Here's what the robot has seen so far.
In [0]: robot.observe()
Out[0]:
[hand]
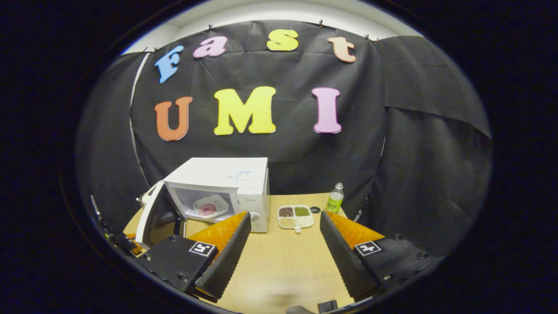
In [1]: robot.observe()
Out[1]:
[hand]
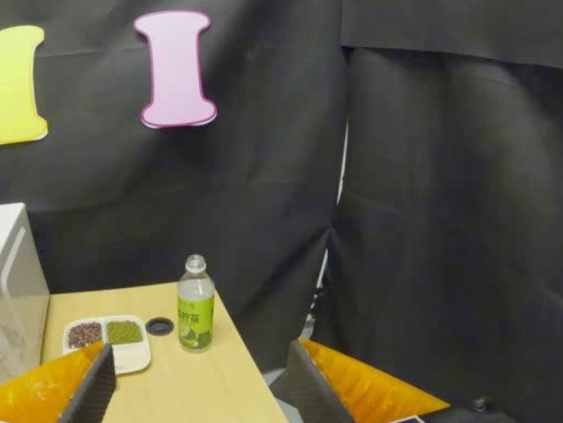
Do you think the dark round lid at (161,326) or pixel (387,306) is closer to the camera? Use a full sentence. Between the dark round lid at (161,326) and pixel (387,306), the one that comes first in depth is the dark round lid at (161,326).
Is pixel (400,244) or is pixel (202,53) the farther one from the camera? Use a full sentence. Checking pixel (400,244) against pixel (202,53), the farther from the camera turns out to be pixel (400,244).
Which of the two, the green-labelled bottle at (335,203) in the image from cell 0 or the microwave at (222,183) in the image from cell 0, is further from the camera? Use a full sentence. Of the green-labelled bottle at (335,203) in the image from cell 0 and the microwave at (222,183) in the image from cell 0, the more distant from the viewpoint is the green-labelled bottle.
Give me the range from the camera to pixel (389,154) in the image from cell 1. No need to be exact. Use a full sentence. From where the picture was taken, pixel (389,154) in the image from cell 1 is about 846 millimetres away.
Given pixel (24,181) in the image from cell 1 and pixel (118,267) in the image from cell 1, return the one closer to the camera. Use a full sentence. Checking pixel (24,181) in the image from cell 1 against pixel (118,267) in the image from cell 1, the one with less depth is pixel (24,181) in the image from cell 1.
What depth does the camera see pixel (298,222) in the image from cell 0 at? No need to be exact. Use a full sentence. Seen from the camera, pixel (298,222) in the image from cell 0 lies at a depth of 557 millimetres.
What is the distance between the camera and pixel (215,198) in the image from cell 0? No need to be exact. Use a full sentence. The depth of pixel (215,198) in the image from cell 0 is 615 millimetres.
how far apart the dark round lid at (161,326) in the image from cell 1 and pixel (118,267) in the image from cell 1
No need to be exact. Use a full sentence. From the dark round lid at (161,326) in the image from cell 1 to pixel (118,267) in the image from cell 1 it is 293 millimetres.
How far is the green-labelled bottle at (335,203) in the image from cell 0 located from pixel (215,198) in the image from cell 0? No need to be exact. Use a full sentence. A straight line from the green-labelled bottle at (335,203) in the image from cell 0 to pixel (215,198) in the image from cell 0 would be 558 millimetres long.
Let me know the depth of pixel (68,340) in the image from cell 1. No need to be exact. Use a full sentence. From where the picture was taken, pixel (68,340) in the image from cell 1 is about 508 millimetres away.
